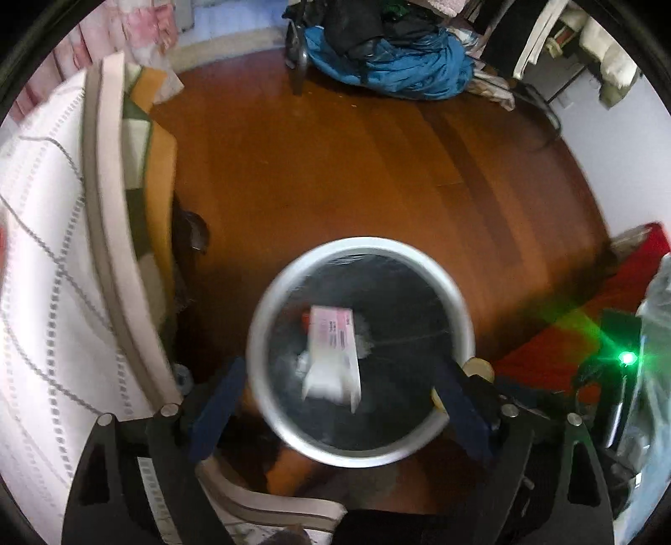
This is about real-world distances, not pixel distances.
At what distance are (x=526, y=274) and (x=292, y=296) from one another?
0.763 metres

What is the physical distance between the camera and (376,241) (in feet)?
0.913

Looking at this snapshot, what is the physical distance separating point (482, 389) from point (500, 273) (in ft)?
2.298

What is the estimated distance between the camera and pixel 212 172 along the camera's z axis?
0.540 m

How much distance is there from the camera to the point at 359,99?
2.179 feet

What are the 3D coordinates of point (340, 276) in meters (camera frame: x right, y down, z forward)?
(0.005, -0.010, 0.335)

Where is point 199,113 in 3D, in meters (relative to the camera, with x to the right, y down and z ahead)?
(-0.415, -0.514, 0.563)

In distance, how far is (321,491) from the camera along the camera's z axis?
1.322 ft

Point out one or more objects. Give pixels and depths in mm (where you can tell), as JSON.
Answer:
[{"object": "white quilted cloth", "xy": [42, 294]}, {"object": "round white trash bin", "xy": [361, 243], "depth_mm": 273}]

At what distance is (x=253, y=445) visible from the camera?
0.413m

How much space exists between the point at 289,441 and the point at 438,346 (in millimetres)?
218

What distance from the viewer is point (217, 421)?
0.079 metres

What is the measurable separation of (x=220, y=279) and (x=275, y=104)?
1.774 ft

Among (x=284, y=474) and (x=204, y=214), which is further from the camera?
(x=204, y=214)

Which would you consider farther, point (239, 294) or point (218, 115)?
point (218, 115)

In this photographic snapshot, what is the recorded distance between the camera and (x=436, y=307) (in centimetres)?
30.5

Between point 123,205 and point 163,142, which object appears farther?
point 163,142

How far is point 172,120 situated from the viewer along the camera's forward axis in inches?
21.43
